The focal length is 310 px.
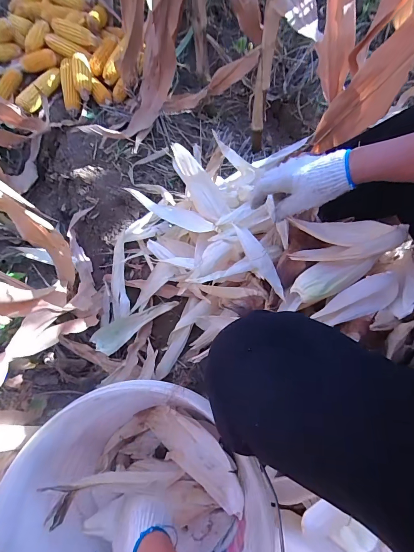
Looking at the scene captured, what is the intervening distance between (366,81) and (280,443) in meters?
0.569

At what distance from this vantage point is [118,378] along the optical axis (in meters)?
0.615

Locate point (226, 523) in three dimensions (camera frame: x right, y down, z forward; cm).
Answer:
(3.4, 42.7, 53.2)

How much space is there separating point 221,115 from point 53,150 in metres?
0.568

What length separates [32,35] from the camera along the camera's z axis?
1.052 m

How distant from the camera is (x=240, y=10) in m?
0.800

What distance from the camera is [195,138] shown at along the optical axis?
961 millimetres

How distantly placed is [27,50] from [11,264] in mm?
813

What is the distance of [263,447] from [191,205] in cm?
50.5

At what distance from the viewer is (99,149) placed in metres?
0.971

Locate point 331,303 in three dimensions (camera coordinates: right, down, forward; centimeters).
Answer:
(20.8, 4.7, 51.4)

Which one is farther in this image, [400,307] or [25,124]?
[25,124]

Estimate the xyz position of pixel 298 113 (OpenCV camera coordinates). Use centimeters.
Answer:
(27.3, -48.4, 91.7)

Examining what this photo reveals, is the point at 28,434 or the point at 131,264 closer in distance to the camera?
the point at 28,434

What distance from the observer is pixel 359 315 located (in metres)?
0.499

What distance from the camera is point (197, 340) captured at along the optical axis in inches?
26.50

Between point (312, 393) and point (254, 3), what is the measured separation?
38.40 inches

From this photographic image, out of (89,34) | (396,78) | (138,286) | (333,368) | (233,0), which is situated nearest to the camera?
(333,368)

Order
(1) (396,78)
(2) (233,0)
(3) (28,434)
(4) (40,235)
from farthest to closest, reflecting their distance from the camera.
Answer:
(2) (233,0)
(4) (40,235)
(1) (396,78)
(3) (28,434)

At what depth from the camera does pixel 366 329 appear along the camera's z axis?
0.488 meters

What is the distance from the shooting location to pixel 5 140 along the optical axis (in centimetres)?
82.2

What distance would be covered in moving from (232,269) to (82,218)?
0.555m

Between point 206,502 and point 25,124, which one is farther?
point 25,124
